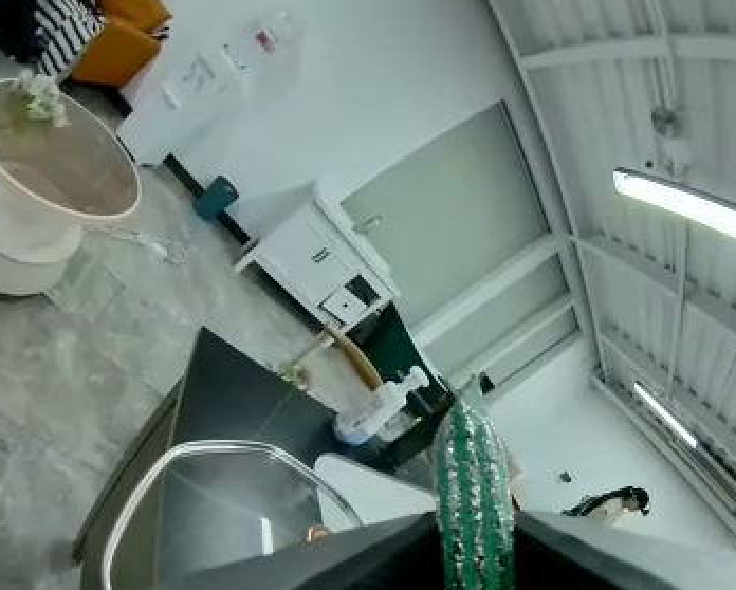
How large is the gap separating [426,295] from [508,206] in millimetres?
1274

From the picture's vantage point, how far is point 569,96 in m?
2.131

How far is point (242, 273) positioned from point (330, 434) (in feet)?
7.059

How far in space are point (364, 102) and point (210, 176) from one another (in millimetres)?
1270

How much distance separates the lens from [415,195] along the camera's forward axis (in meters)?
2.897

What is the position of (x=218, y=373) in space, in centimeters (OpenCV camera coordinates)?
(-18.4, 8.8, 38.6)

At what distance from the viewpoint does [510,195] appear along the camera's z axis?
3.016 m

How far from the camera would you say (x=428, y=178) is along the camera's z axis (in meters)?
2.836

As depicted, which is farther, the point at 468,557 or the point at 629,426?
the point at 629,426

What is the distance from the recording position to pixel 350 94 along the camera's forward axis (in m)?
2.384

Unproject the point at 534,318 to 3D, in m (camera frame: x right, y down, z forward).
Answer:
(2.088, 0.244, 3.685)

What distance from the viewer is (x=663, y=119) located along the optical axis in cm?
112.7

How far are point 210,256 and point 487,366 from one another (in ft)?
10.773

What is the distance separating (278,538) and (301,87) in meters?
2.731

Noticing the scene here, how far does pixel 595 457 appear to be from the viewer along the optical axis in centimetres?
340.6

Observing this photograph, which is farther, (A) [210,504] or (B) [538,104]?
(B) [538,104]

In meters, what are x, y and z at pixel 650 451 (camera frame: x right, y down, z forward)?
(3.834, 2.100, 2.886)

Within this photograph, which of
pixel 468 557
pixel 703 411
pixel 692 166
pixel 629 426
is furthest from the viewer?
pixel 629 426

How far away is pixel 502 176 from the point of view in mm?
2918

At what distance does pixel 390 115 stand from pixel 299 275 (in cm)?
142.8

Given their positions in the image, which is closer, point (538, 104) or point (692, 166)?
point (692, 166)

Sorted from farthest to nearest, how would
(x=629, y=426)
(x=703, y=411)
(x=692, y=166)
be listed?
(x=629, y=426)
(x=703, y=411)
(x=692, y=166)

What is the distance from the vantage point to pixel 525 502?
148.78 inches
